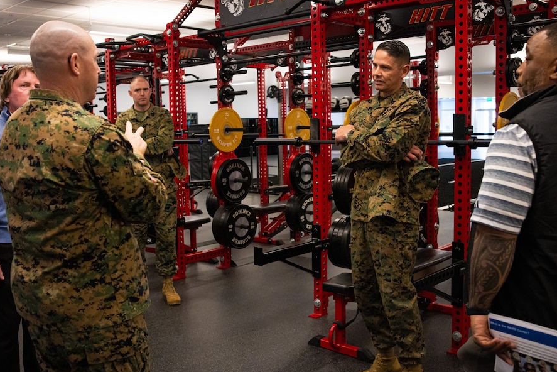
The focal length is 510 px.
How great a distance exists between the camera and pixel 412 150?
2593 millimetres

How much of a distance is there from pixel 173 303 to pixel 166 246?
477 millimetres

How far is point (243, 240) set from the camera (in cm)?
522

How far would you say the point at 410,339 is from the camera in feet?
8.39

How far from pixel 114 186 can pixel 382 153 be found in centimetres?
148

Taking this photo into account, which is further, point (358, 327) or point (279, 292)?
point (279, 292)

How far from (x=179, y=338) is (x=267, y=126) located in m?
3.86

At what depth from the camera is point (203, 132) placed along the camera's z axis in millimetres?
8908

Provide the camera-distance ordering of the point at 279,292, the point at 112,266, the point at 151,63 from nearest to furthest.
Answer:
the point at 112,266, the point at 279,292, the point at 151,63

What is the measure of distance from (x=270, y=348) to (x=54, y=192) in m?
2.27

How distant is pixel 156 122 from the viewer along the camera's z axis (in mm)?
4466

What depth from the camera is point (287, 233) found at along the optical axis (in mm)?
7239

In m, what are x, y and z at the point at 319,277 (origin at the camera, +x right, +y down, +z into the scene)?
(0.29, 0.64, 3.61)

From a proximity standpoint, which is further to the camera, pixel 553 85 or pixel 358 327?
pixel 358 327

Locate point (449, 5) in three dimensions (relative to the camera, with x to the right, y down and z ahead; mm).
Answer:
(1410, -1486, 4272)

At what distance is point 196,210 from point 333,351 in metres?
4.25

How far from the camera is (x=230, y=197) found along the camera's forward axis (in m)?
5.10

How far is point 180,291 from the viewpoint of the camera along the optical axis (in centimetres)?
460

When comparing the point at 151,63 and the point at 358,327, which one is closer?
the point at 358,327

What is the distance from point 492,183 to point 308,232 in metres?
5.15

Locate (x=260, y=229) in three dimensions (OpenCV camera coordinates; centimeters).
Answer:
(-24, 57, 671)

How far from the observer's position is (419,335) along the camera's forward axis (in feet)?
8.50

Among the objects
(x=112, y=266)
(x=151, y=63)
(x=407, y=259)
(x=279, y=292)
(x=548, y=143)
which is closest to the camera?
(x=548, y=143)
